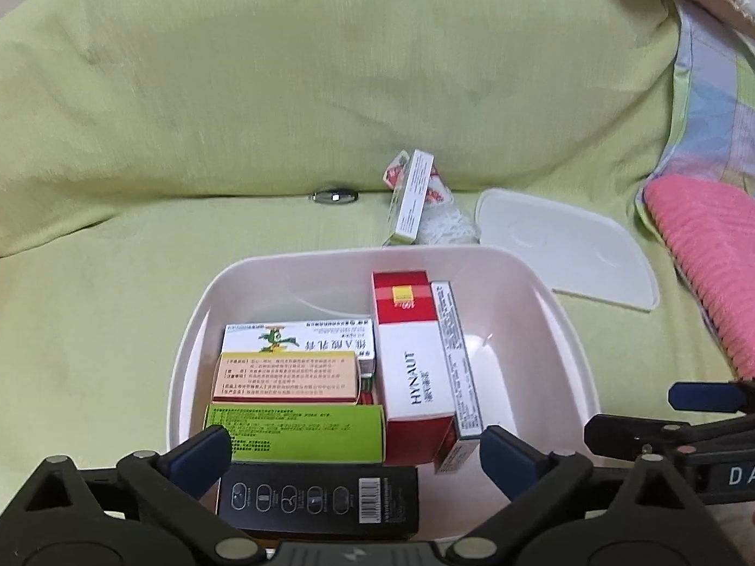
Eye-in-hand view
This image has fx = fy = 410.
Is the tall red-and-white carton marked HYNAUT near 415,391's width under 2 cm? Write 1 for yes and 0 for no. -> 0
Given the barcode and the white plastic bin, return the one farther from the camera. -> The white plastic bin
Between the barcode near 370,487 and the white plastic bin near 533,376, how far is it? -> About 17.7 cm
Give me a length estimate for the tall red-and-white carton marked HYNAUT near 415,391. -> About 15.6 cm
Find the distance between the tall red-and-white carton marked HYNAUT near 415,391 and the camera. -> About 26.5 cm
